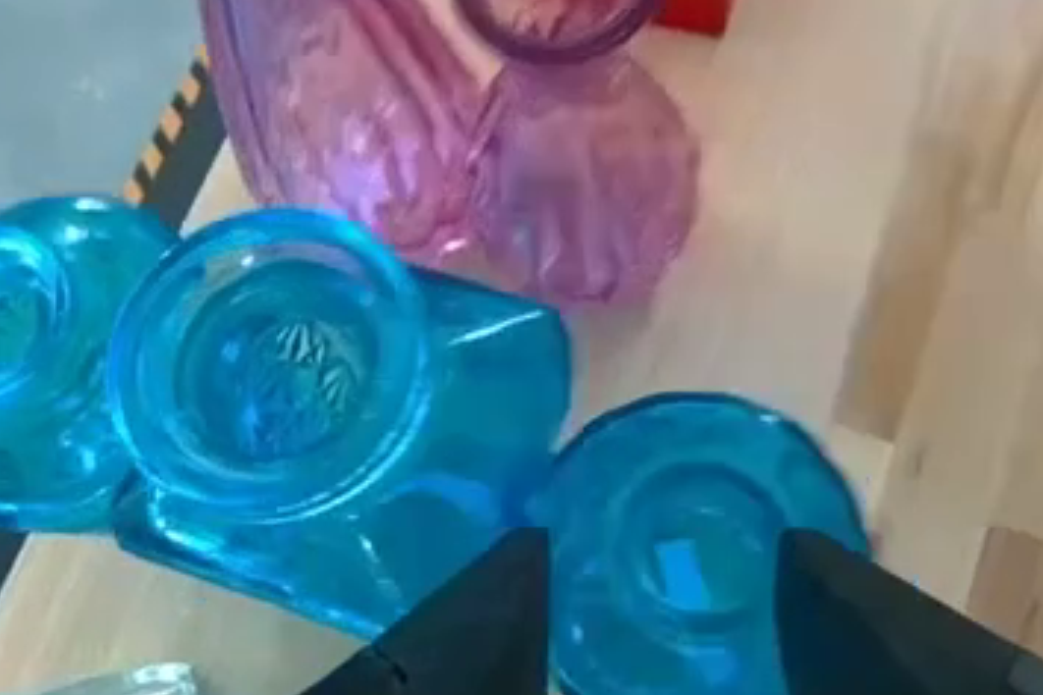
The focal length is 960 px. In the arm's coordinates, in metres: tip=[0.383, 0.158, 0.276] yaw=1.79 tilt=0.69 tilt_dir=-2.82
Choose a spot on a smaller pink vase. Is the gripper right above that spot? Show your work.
Smaller pink vase: pixel (587, 157)
Going straight down, the gripper lands at: (680, 692)
Gap right in the image ≈ -0.017 m
Gap up in the image ≈ 0.100 m
Image right, in the arm's axes = (cos(yaw), sin(yaw)) = (cos(1.79), sin(1.79)) = (-0.217, 0.976)
Image up, in the arm's axes = (-sin(yaw), cos(yaw)) = (-0.976, -0.217)
Move = gap right × image right + gap up × image up = -0.017 × (-0.217, 0.976) + 0.100 × (-0.976, -0.217) = (-0.094, -0.038) m
New position = tip + move = (0.383, 0.158) + (-0.094, -0.038) = (0.289, 0.120) m
Distance to move = √((-0.094)² + (-0.038)²) = 0.101 m
Lined up (within 0.02 m)? 0.101 ≥ 0.02, so no
